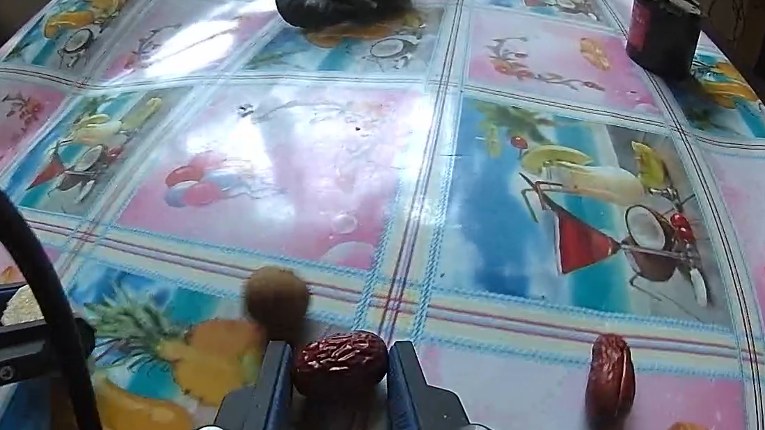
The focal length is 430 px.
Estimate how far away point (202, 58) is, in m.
0.304
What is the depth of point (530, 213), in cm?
16.3
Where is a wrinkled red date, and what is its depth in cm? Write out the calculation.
Position in the image: (340, 367)
Opposite edges: (340, 333), (340, 403)
Span in pixels = 403 - 333 = 70 px
Actual span ~ 2.1 cm
Distance = focal length * actual span / span in pixels = 430 * 2.1 / 70 = 12.9 cm
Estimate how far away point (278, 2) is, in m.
0.316
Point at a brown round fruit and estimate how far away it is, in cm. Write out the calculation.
Position in the image: (277, 304)
Opposite edges: (242, 298), (306, 310)
Span in pixels = sqrt((306 - 242)**2 + (310 - 298)**2) = 65 px
Actual span ~ 2.1 cm
Distance = focal length * actual span / span in pixels = 430 * 2.1 / 65 = 13.9 cm
